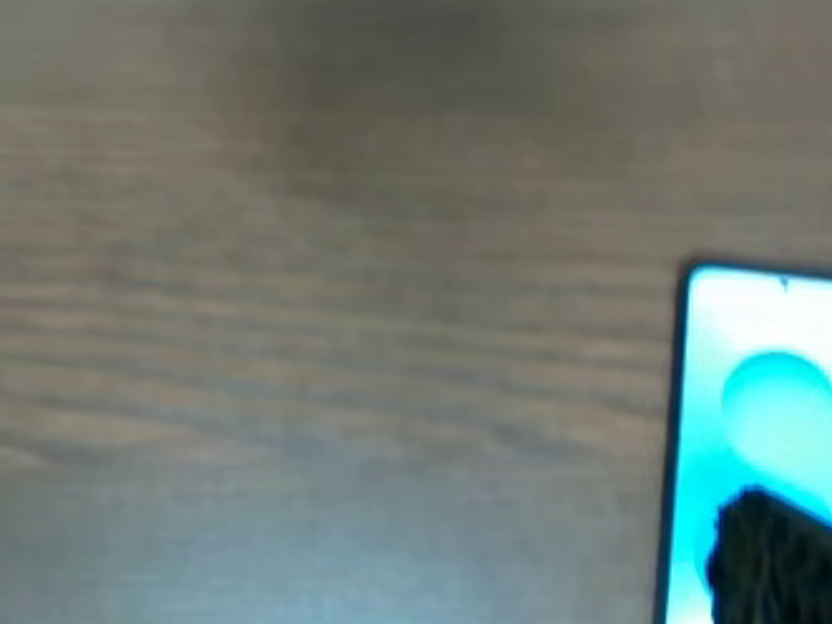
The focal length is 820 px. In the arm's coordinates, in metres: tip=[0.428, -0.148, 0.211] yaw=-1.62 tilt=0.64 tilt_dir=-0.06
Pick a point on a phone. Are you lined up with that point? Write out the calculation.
Phone: at (775, 413)
Where the gripper would land, going straight down: (318, 445)
Gap right in the image ≈ 0.168 m
Gap up in the image ≈ 0.012 m
Image right, in the arm's axes = (cos(yaw), sin(yaw)) = (cos(-1.62), sin(-1.62)) = (-0.049, -0.999)
Image up, in the arm's axes = (-sin(yaw), cos(yaw)) = (0.999, -0.049)
Move = gap right · image right + gap up · image up = 0.168 · (-0.049, -0.999) + 0.012 · (0.999, -0.049) = (0.004, -0.168) m
Target = tip + move = (0.428, -0.148) + (0.004, -0.168) = (0.432, -0.316) m
Distance to move = √(0.004² + (-0.168)²) = 0.168 m
Lined up (within 0.02 m)? 0.168 ≥ 0.02, so no
